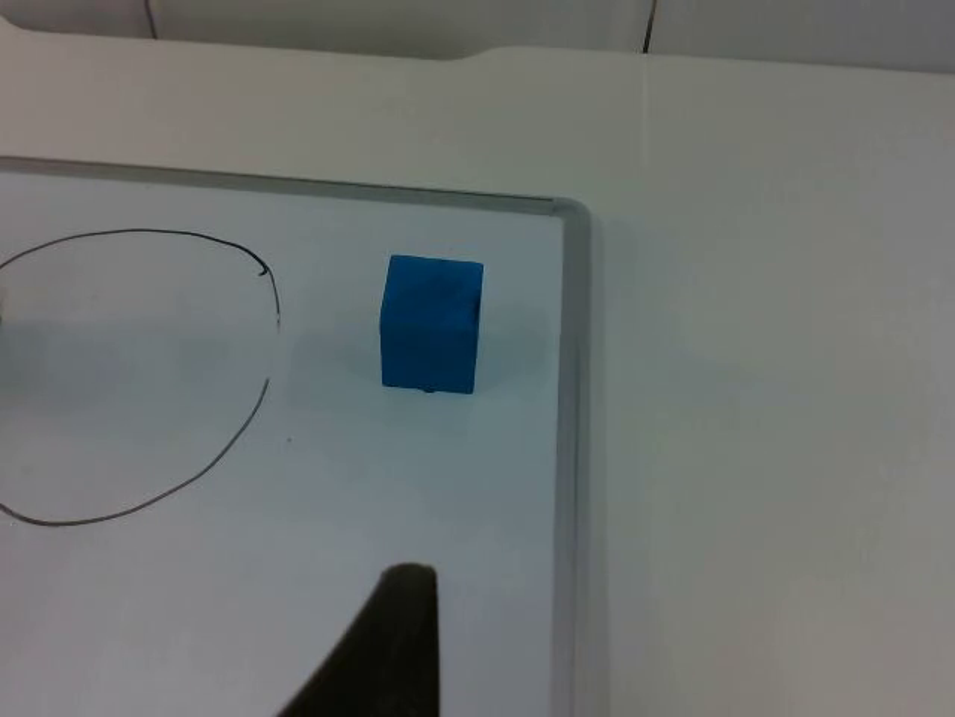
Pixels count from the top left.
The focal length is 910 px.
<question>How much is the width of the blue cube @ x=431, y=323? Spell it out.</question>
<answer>five centimetres</answer>
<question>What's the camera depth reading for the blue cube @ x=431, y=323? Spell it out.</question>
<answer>forty-four centimetres</answer>
